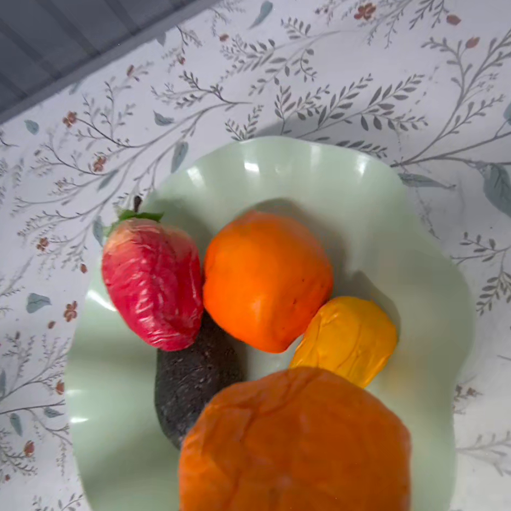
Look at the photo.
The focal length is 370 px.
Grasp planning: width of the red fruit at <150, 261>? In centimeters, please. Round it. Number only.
5
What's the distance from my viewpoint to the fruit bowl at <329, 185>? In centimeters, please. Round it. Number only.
20
